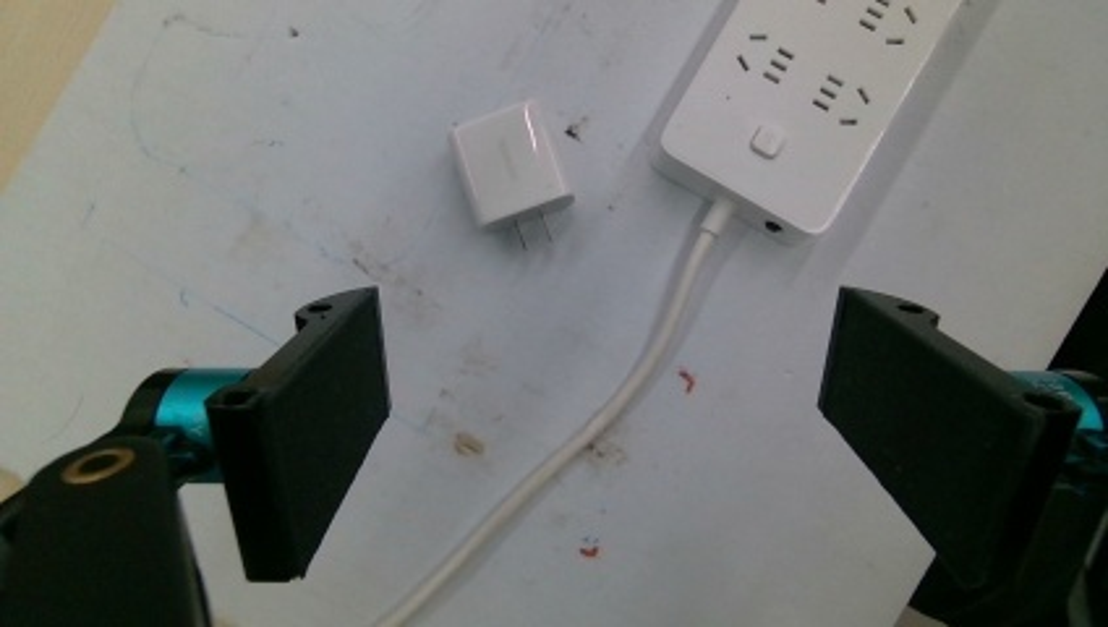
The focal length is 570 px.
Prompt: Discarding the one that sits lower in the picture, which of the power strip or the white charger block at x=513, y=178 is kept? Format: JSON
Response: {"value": "the power strip"}

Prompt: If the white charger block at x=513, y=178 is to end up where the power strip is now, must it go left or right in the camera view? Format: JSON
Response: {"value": "right"}

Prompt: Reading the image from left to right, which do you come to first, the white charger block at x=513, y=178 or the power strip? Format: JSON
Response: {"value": "the white charger block"}

